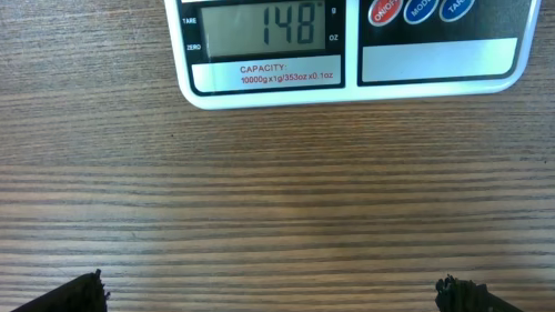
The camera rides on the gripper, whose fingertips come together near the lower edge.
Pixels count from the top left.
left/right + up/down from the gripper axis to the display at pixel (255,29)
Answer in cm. left: 1.0 cm and up: 5.9 cm
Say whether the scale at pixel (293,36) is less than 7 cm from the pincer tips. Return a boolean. false
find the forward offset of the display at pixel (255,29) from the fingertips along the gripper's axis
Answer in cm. ~8.9 cm
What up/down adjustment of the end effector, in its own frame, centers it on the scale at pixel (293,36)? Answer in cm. up: 5.6 cm
